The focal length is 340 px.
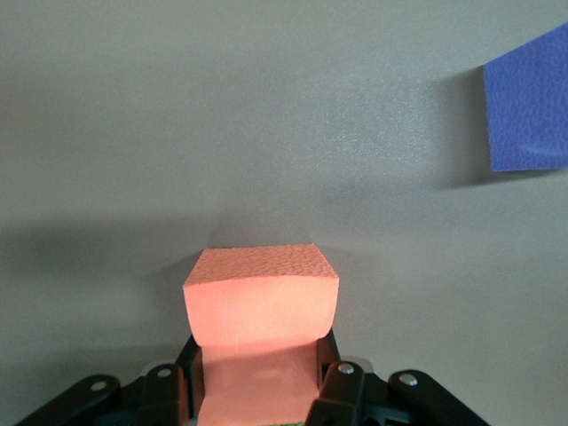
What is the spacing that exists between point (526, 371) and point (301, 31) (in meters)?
0.241

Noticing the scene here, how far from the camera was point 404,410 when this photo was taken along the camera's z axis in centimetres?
10.0

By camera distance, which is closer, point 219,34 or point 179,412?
point 179,412

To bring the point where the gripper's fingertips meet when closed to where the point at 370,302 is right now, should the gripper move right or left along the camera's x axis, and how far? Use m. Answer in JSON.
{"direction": "right", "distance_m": 0.060}

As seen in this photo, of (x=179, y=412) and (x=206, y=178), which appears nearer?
(x=179, y=412)

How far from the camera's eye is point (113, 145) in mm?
182

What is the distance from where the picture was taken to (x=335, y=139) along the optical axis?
189 millimetres

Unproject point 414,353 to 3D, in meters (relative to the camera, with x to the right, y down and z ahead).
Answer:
(0.077, 0.083, 0.204)

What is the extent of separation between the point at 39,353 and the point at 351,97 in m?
0.224

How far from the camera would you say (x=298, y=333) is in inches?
5.30

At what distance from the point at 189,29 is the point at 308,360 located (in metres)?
0.172

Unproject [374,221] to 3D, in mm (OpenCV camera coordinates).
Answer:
(50, 4, 195)

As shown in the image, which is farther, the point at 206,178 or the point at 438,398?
the point at 206,178

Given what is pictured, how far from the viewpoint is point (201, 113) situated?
0.602 feet

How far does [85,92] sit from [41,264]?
3.78 inches

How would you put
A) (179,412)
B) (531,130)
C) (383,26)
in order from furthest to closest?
1. (383,26)
2. (531,130)
3. (179,412)

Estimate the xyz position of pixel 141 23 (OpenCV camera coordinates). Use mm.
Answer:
(-75, -99, 177)

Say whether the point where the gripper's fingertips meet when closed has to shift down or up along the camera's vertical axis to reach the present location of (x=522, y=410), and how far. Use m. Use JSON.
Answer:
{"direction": "down", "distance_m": 0.062}

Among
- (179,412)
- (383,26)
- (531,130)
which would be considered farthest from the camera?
(383,26)

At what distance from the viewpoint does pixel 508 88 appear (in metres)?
0.173

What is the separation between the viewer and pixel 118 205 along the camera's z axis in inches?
7.28

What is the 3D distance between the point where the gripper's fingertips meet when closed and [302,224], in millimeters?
64

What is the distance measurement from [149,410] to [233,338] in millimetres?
46

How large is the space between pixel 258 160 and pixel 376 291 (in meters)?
0.101

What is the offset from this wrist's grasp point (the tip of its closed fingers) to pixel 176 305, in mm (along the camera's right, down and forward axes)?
(-51, -8, 28)

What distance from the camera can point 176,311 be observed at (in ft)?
0.632

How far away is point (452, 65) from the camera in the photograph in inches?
7.46
